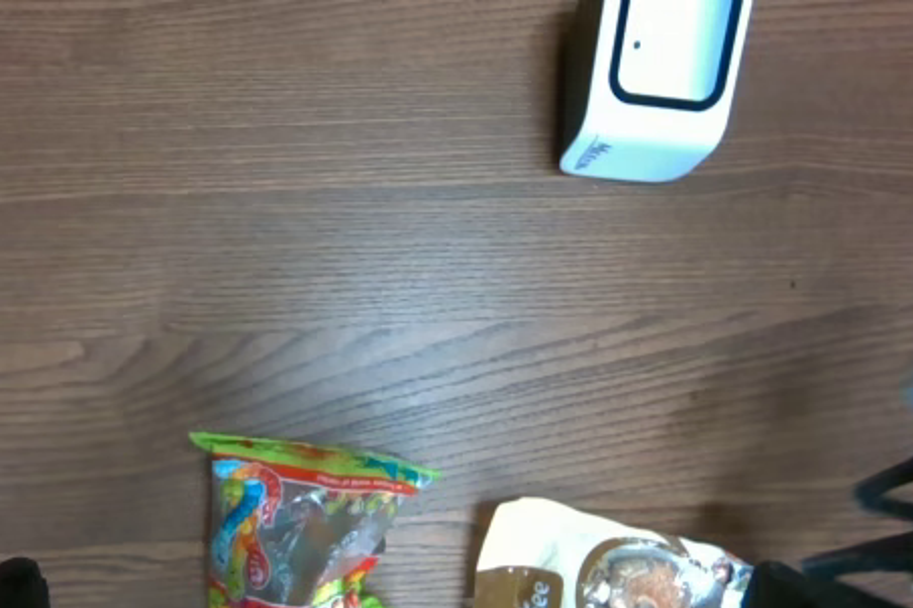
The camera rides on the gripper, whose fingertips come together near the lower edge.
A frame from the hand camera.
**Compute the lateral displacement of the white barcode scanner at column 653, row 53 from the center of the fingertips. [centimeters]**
15.5 cm right.

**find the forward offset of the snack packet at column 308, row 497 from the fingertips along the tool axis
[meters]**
Estimated 0.228 m.

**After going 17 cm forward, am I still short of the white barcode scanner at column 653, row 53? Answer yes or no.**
yes

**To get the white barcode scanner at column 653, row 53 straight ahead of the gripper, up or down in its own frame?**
You'd move up.

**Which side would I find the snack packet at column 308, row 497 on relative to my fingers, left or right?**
Left for the snack packet at column 308, row 497.

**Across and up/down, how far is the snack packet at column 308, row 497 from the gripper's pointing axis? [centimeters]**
Shift 4.3 cm left and 15.7 cm down.

